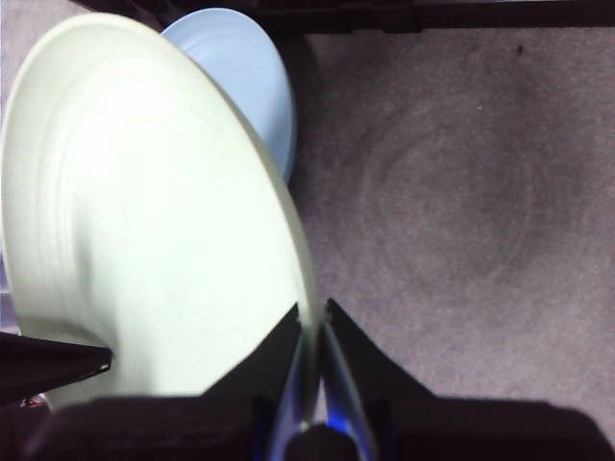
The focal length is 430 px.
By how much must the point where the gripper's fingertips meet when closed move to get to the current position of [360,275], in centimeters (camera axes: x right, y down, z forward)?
(2.9, 0.3, 13.7)

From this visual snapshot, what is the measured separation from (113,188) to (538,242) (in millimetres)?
203

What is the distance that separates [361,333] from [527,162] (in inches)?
6.30

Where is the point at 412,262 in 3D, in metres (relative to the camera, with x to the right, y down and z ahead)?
(0.057, 0.019, 0.252)

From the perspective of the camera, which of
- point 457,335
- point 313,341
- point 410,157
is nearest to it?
point 313,341

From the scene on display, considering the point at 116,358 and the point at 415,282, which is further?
the point at 415,282

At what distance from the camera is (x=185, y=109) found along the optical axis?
0.149 meters

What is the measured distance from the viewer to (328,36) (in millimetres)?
296

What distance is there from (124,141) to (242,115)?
93 millimetres

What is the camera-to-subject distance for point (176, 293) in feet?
0.596

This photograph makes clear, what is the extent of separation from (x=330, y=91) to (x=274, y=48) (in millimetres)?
48

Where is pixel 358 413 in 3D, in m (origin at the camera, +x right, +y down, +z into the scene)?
(0.008, 0.032, 0.076)

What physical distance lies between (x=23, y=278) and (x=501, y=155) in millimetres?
255

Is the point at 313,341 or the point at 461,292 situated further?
the point at 461,292

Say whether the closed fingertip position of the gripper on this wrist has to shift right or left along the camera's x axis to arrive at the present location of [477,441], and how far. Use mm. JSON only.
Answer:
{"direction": "right", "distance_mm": 20}

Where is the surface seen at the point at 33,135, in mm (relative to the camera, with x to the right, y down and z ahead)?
(-128, -42, 197)

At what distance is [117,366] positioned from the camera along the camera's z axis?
214 mm

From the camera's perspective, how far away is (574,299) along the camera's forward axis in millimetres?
206

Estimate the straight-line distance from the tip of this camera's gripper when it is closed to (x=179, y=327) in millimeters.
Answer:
78

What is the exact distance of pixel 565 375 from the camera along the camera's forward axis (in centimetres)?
20.6

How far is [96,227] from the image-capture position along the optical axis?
0.684 feet

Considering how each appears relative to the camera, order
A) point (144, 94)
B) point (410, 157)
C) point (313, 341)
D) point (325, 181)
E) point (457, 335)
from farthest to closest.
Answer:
point (325, 181), point (410, 157), point (457, 335), point (144, 94), point (313, 341)

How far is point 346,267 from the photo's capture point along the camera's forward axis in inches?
10.88

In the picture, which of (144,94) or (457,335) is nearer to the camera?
(144,94)

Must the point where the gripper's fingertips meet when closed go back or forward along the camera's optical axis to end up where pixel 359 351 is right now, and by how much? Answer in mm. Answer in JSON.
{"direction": "back", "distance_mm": 36}

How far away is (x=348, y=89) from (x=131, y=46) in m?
0.163

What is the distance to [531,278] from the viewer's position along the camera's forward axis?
8.53 inches
